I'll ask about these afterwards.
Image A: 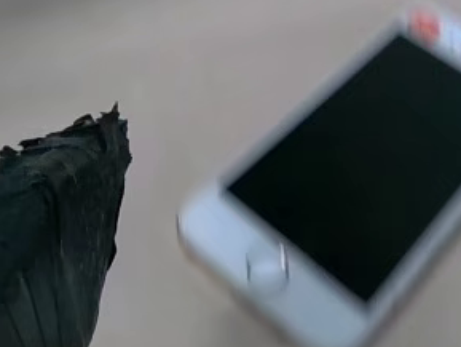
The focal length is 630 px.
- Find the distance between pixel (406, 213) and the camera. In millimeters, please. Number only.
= 161
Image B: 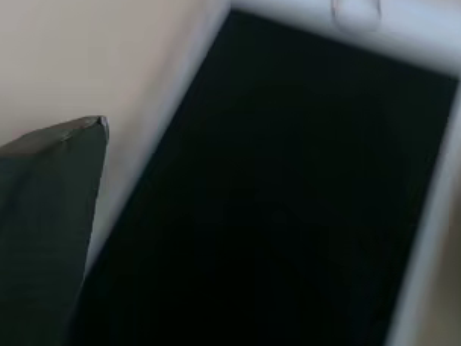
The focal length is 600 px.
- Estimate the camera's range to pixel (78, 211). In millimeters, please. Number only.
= 86
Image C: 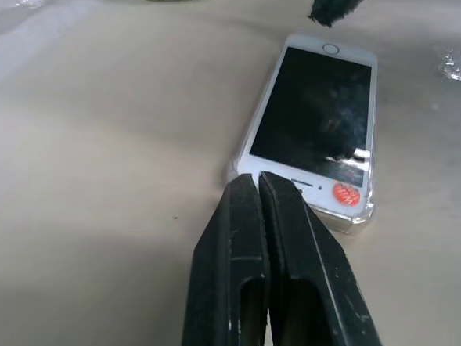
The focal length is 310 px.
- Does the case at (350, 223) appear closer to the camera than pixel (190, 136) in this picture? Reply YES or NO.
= YES
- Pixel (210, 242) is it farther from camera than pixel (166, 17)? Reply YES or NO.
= NO
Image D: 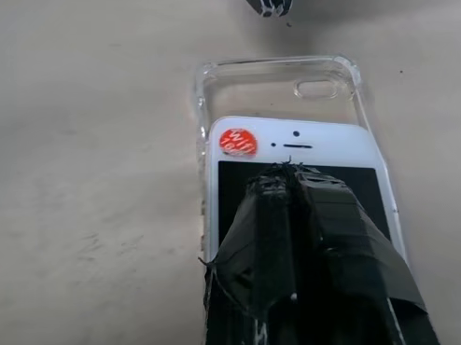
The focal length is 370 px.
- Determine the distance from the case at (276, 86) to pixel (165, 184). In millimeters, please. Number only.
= 52
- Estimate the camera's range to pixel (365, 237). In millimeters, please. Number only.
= 63
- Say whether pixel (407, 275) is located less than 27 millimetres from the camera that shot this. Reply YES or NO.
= NO
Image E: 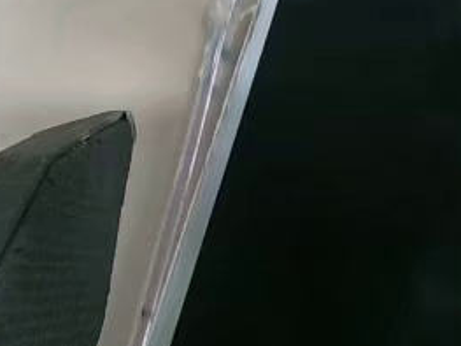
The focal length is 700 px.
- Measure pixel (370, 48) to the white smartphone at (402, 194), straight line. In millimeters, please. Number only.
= 25
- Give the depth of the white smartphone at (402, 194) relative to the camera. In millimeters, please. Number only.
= 98
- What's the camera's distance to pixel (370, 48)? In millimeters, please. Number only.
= 108
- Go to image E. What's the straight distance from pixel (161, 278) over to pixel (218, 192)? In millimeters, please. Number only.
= 16
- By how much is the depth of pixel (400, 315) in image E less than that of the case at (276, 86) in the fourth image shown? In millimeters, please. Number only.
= 38
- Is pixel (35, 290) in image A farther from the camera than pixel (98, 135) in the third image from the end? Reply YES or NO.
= NO
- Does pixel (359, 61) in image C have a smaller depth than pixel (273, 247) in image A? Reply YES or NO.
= NO
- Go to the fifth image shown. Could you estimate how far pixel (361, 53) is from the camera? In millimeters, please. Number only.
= 108
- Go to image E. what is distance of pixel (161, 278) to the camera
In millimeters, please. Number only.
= 107
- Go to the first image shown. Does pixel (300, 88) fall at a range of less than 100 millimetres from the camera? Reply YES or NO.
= NO
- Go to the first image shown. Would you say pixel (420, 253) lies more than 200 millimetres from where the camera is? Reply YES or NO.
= NO
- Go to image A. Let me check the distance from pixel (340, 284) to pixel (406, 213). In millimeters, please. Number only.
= 26
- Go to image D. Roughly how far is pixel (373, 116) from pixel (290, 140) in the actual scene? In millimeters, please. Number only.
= 33
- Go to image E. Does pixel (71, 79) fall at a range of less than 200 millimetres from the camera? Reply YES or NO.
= YES
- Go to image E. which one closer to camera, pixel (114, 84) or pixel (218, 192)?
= pixel (218, 192)
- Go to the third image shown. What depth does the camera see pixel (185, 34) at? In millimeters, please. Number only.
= 211
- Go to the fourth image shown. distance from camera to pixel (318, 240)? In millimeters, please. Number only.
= 62
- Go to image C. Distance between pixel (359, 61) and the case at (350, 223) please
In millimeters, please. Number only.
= 116
